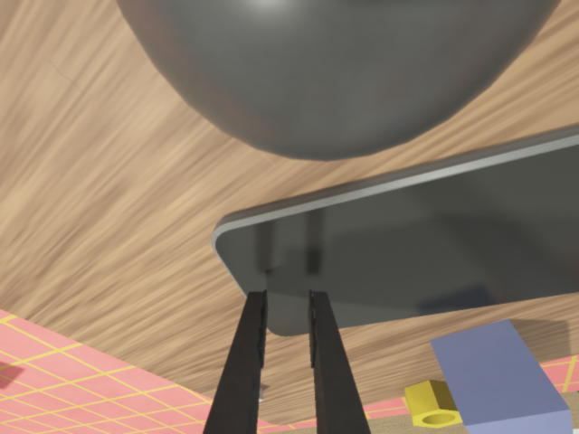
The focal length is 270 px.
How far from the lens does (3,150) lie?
87 millimetres

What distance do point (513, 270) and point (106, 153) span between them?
0.496ft

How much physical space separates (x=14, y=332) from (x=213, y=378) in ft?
0.394

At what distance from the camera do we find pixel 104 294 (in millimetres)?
131

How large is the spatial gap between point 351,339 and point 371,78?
15.5cm

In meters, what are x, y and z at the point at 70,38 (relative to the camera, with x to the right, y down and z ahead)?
(-0.055, -0.045, 0.068)

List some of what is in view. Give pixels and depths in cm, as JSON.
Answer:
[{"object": "cube", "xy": [499, 382], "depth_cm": 12.3}, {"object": "nut", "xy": [431, 403], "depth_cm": 17.4}, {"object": "phone", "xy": [417, 238], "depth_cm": 9.5}]

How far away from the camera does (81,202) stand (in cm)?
9.8

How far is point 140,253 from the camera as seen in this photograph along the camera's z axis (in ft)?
0.373

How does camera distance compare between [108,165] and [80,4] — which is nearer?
[80,4]

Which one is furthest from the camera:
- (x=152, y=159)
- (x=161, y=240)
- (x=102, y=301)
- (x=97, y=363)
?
(x=97, y=363)

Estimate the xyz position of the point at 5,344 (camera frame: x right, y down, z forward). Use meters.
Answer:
(-0.175, 0.079, 0.168)

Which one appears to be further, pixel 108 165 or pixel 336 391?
pixel 108 165

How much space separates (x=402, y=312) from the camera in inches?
4.82

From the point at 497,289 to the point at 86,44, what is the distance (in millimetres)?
161

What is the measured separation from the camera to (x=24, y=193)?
0.316 ft

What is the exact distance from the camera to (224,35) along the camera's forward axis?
22 millimetres

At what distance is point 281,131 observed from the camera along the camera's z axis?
0.031m
